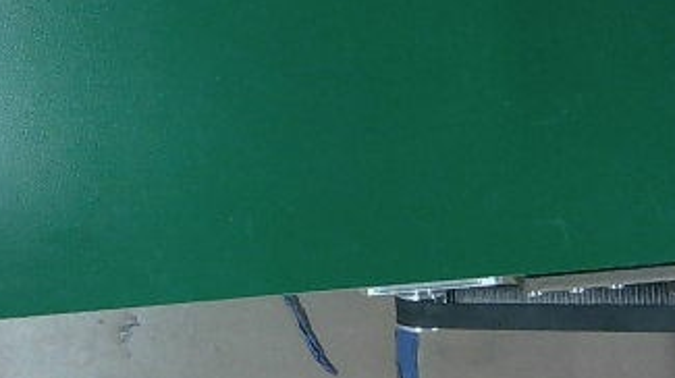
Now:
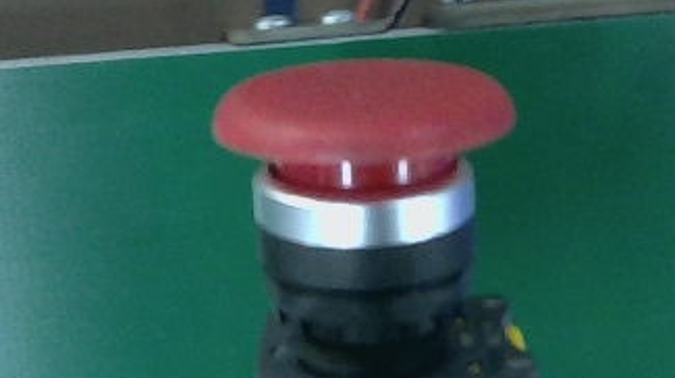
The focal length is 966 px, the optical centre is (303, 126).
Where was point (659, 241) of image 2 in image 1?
out of view
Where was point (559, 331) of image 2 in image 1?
[576, 38]
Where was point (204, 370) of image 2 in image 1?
[338, 64]
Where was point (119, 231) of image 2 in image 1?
out of view
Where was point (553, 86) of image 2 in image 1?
out of view
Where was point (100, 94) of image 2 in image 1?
out of view
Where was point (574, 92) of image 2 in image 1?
out of view
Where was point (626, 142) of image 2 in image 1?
out of view
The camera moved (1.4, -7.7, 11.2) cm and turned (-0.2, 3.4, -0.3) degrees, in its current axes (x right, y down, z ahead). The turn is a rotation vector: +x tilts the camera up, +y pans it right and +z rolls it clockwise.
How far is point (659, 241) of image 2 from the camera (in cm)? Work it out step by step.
Match in image 1: out of view, so can't triangulate
Depth by eye ≈ 21.8 cm
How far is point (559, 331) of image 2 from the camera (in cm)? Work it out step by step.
Match in image 1: (576, 38)
Lens distortion: small
Corrected for the turn = (576, 38) rotated by (0.2, -3.4, 0.3) degrees = (516, 37)
Shift in y = 37 - 331 = -294 px
Pixels from centre = 37 - 126 = -89 px
Depth = (focal length * move down - pixels from centre * move ahead) / shift = (966 * (-7.7) - (-89) * 11.2) / (-294) = (-7438.2 - (-996.8)) / (-294) = -6441.4 / (-294) = 21.9 cm
